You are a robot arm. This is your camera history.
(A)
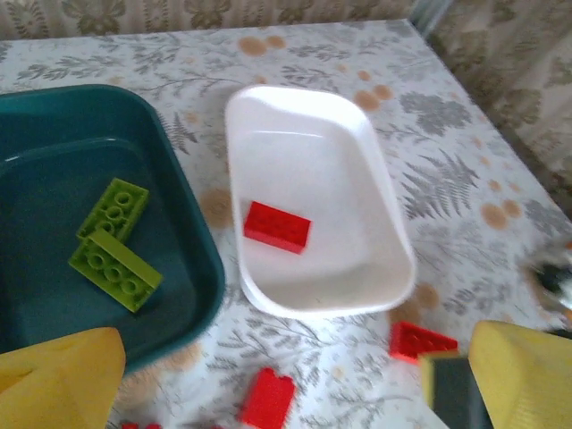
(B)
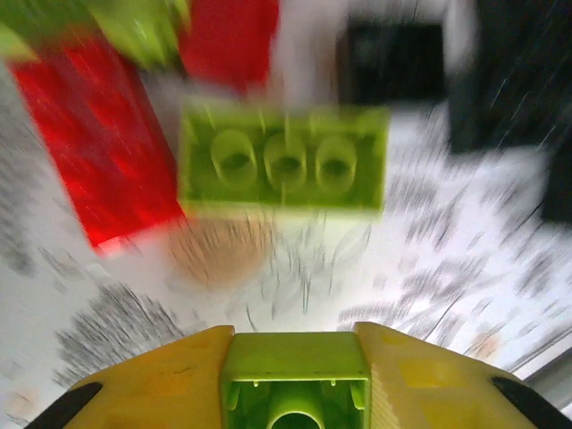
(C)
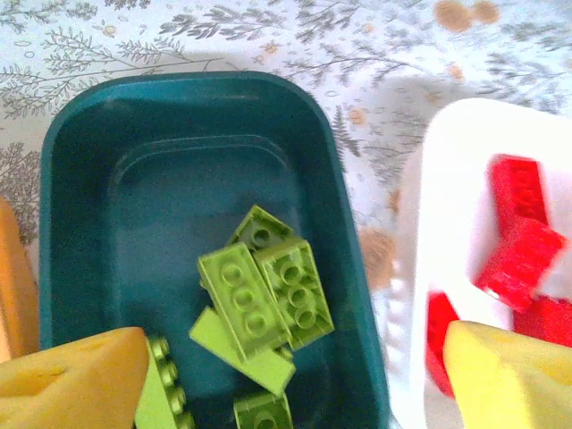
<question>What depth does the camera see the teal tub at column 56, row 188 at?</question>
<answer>18.4 cm</answer>
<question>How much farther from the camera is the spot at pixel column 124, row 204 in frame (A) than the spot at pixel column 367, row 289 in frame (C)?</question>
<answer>11.4 cm</answer>
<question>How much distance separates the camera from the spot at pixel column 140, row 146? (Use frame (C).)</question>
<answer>25.1 cm</answer>
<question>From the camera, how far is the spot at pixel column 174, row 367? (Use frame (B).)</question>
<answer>7.2 cm</answer>
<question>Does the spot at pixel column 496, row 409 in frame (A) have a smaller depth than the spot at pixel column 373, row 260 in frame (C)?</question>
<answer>yes</answer>
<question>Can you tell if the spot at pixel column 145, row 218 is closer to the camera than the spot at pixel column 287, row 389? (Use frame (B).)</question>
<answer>no</answer>
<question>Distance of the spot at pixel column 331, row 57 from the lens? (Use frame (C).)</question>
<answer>31.1 cm</answer>
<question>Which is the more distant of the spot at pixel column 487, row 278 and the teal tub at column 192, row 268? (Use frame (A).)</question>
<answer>the spot at pixel column 487, row 278</answer>
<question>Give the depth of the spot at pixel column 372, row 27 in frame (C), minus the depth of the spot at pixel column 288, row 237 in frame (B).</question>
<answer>19.5 cm</answer>
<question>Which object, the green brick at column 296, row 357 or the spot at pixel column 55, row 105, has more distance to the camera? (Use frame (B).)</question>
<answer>the spot at pixel column 55, row 105</answer>
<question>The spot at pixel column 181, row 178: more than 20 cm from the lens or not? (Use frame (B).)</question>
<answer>no</answer>
